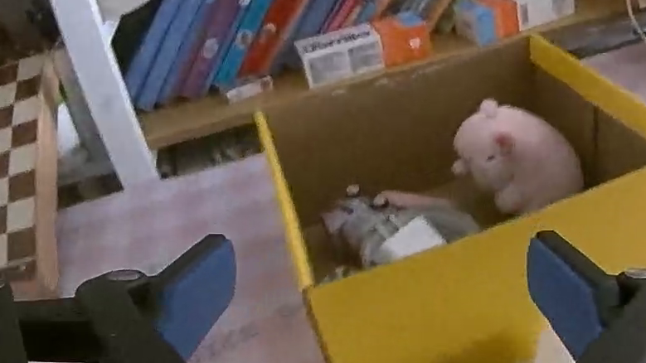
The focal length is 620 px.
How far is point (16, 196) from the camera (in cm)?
47.7
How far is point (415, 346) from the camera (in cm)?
31.1
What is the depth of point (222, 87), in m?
0.68
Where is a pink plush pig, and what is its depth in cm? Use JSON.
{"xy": [507, 149], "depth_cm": 42.3}
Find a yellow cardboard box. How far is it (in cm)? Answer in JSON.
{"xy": [444, 310], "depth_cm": 30.5}
